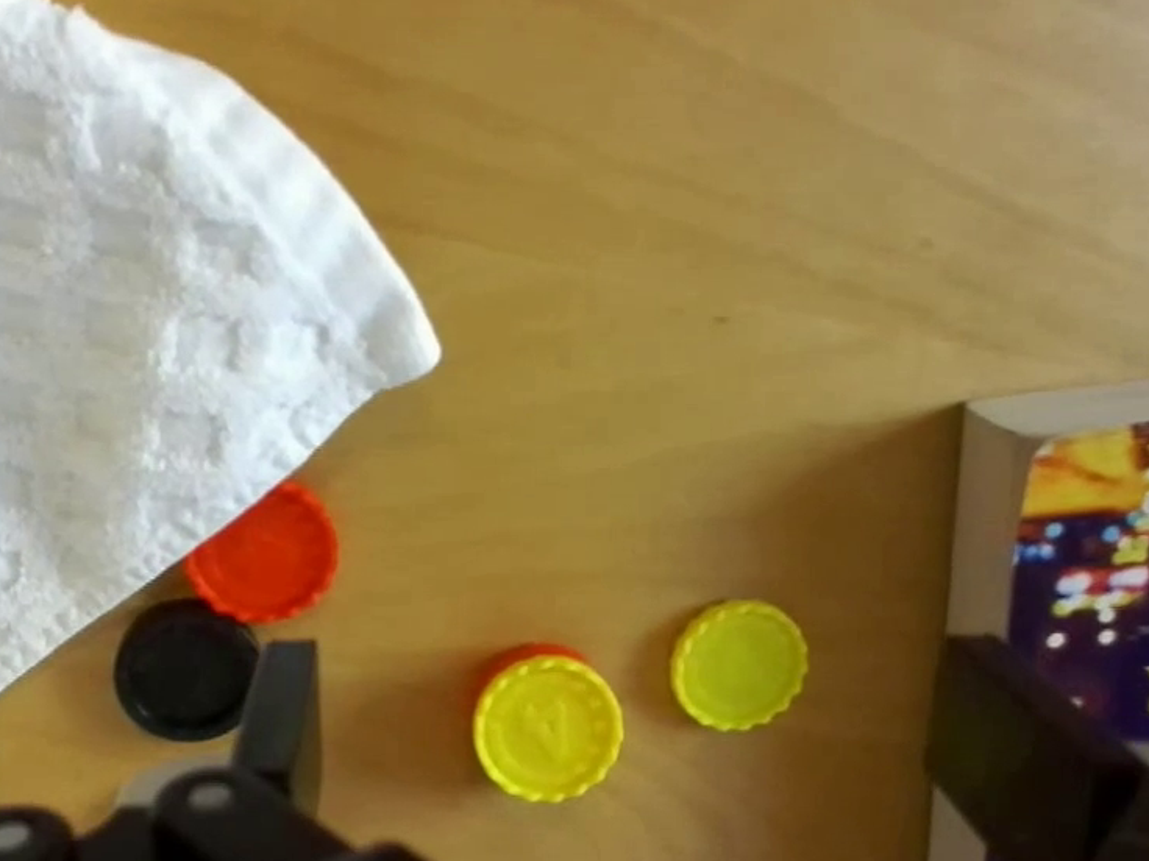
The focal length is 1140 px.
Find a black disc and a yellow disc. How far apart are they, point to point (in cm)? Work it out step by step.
Black disc: at (184, 663), depth ~ 24.4 cm
Yellow disc: at (545, 713), depth ~ 24.8 cm
Difference across the image ~ 7.8 cm
Depth difference = 24.8 - 24.4 = 0.4 cm
Distance = sqrt(difference across the image**2 + depth difference**2) = sqrt(7.8**2 + 0.4**2) = 7.8 cm
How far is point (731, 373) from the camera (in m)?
0.241
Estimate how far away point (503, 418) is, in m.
0.239
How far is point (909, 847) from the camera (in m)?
0.290
